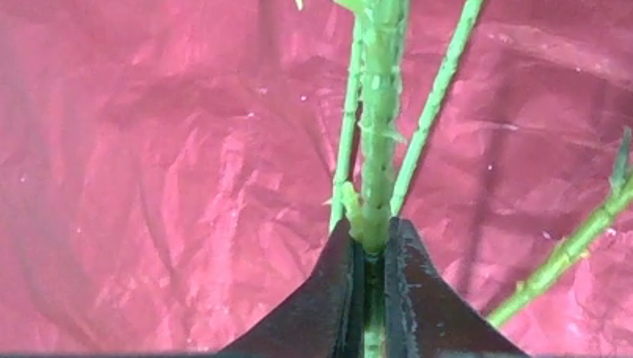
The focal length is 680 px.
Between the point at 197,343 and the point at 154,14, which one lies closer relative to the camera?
the point at 154,14

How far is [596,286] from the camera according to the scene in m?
0.22

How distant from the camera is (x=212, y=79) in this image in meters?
0.29

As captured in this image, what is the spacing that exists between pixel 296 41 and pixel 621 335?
0.516 feet

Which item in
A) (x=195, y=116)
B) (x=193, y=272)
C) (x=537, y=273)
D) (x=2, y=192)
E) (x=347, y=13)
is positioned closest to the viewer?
(x=537, y=273)

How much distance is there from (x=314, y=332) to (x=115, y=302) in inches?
11.35

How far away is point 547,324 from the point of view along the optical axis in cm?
22.9

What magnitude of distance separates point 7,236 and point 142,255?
0.10 metres

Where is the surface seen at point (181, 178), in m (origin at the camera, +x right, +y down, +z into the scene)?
(-0.059, -0.001, 0.308)

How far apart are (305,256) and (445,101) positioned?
92 millimetres

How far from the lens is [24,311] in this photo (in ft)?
1.30

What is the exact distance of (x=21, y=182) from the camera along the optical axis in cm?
36.3

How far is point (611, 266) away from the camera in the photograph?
21.3 centimetres

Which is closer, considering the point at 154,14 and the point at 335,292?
the point at 335,292

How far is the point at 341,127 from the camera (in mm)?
255

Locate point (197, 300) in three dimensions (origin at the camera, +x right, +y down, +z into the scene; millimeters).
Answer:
(-54, 56, 322)

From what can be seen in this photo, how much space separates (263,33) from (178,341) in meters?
0.16

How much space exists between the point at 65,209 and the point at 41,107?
5.2cm

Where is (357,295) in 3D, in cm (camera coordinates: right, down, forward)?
(0.6, 1.7, 9.9)

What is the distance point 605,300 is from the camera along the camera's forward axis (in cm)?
21.6

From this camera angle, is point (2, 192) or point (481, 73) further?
point (2, 192)

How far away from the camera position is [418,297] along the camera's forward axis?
0.319ft

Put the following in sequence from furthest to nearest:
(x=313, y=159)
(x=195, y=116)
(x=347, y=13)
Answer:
(x=195, y=116) > (x=313, y=159) > (x=347, y=13)
